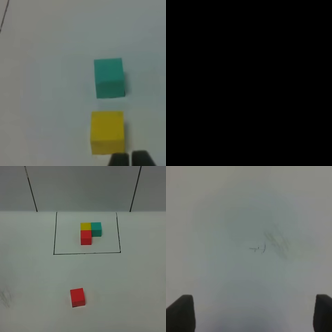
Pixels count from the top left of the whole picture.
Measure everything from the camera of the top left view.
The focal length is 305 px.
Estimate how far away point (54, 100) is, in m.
0.438
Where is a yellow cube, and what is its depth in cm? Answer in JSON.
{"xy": [107, 131], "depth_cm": 36.3}
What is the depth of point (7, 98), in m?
0.438
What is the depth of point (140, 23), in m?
0.544
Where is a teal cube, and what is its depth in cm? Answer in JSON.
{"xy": [109, 77], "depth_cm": 41.4}
